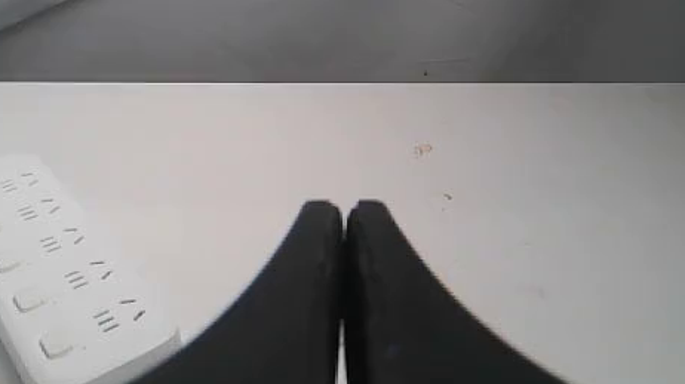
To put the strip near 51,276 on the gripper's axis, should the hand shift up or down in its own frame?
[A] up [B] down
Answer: [B]
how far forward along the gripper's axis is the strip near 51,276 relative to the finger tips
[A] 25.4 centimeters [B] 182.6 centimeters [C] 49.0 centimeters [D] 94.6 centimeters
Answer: [A]
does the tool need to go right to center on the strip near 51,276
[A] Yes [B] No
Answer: [B]
